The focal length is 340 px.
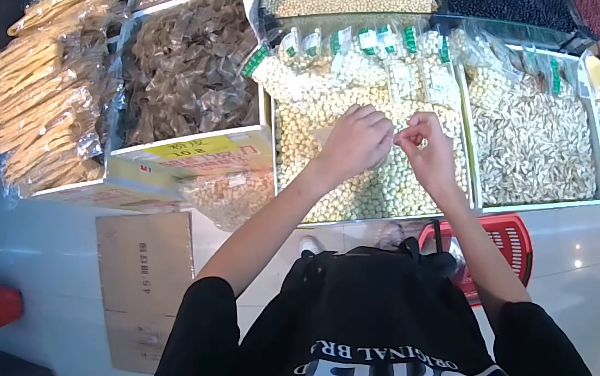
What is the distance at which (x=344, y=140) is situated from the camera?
0.44m

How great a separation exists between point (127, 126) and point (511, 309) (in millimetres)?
877

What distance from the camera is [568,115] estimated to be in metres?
0.66

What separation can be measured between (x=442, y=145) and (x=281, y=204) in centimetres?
23.2

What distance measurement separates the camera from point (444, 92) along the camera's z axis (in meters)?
0.61

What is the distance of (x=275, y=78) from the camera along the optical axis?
2.211 ft

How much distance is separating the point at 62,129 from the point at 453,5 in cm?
92.1

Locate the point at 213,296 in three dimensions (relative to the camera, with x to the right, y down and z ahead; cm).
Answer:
(-9.9, 12.0, 35.5)

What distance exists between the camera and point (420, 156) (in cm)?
44.5

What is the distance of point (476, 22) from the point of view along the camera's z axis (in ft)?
2.04

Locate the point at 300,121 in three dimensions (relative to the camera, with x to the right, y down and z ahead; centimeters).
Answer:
(-0.1, -14.1, 70.0)

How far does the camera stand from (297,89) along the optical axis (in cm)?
67.0

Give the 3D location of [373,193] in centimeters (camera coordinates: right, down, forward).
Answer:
(14.7, 1.1, 65.8)

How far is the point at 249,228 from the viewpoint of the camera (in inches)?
16.15

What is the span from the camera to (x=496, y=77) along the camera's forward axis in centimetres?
60.5
